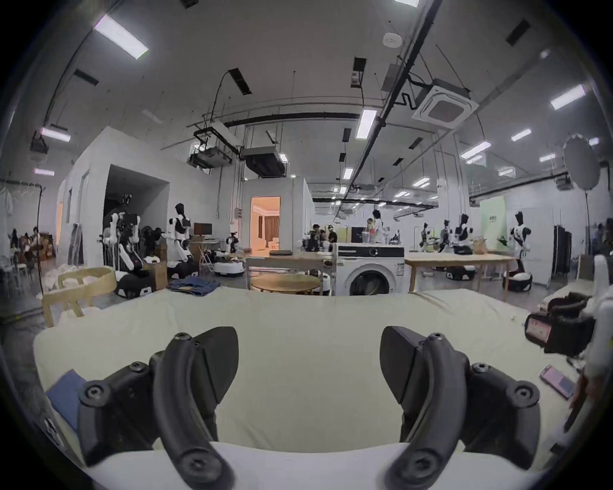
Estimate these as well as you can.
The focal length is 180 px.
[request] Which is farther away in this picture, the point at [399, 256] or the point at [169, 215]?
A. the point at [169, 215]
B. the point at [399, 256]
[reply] A
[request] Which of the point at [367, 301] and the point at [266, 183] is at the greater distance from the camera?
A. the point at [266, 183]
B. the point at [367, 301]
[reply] A
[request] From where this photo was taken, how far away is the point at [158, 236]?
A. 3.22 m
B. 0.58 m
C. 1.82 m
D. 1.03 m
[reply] A
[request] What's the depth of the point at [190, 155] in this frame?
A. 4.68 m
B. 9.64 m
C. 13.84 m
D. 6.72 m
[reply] A
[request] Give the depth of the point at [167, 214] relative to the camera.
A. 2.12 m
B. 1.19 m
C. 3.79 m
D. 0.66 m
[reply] C
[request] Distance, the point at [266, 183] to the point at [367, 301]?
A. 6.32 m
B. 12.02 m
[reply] A
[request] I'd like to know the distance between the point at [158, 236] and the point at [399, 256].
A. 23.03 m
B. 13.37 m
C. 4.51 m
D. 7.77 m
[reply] C
